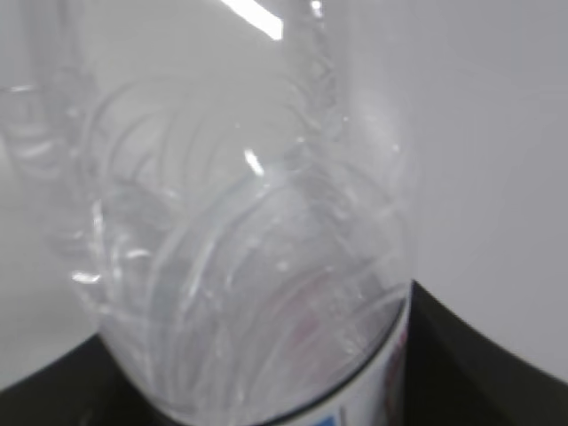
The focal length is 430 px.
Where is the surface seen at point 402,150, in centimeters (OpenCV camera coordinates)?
(8.2, -3.3, 30.8)

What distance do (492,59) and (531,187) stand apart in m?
0.088

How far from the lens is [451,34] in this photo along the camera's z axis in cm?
30.4

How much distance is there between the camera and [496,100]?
28.8 cm

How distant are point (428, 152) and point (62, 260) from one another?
0.779ft

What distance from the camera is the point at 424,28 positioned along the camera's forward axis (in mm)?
313

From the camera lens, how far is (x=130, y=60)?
259 mm

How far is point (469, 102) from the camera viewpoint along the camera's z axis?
0.296m

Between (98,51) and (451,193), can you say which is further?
(451,193)

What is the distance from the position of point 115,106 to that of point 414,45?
0.207 m

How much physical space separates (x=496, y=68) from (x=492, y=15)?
0.036 m

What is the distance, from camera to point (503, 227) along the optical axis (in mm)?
282

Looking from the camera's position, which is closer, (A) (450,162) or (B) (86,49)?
(B) (86,49)

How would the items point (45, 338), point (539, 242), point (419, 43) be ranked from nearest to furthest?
1. point (45, 338)
2. point (539, 242)
3. point (419, 43)

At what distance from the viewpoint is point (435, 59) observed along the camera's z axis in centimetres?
30.8

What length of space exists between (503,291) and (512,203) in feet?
0.184

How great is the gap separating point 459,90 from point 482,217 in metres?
0.088

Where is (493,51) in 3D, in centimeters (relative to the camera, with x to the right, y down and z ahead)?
(13.7, -9.6, 29.1)

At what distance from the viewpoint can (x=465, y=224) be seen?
292mm

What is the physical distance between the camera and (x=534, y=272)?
272 mm

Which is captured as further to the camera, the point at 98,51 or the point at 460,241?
the point at 460,241

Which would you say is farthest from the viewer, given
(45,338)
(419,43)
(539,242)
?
(419,43)

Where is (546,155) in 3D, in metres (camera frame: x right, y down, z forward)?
(0.161, -0.026, 0.273)
